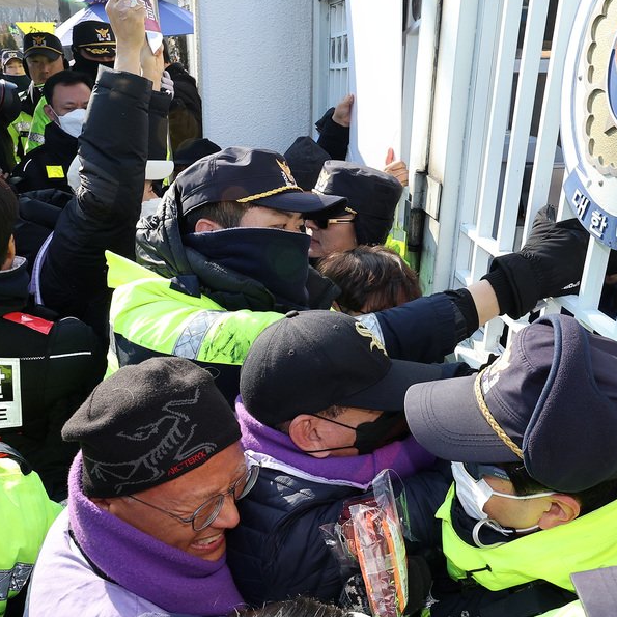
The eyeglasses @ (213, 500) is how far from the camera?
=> 918mm
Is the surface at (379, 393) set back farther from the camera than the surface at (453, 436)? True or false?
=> true
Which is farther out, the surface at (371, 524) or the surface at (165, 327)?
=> the surface at (165, 327)
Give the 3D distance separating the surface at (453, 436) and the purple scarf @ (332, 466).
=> 184mm
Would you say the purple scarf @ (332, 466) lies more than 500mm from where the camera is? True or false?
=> true
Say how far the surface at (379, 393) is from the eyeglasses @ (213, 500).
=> 226mm
